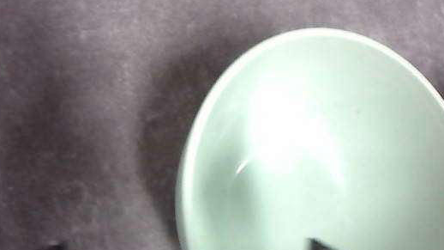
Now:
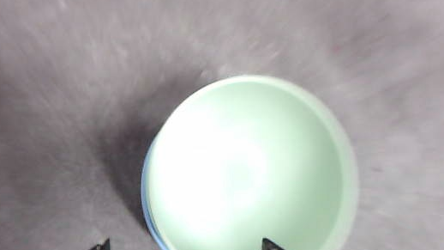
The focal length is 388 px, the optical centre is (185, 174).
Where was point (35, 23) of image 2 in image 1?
out of view
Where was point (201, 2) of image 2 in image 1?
out of view
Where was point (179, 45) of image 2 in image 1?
out of view
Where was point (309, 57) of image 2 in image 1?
out of view
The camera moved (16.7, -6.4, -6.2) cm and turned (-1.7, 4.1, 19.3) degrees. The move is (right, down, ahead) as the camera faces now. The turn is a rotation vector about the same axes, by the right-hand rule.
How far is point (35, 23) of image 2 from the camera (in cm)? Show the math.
In image 1: out of view, so can't triangulate
Estimated depth ≈ 31.6 cm
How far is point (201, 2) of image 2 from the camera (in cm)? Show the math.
In image 1: out of view, so can't triangulate
Estimated depth ≈ 37.3 cm
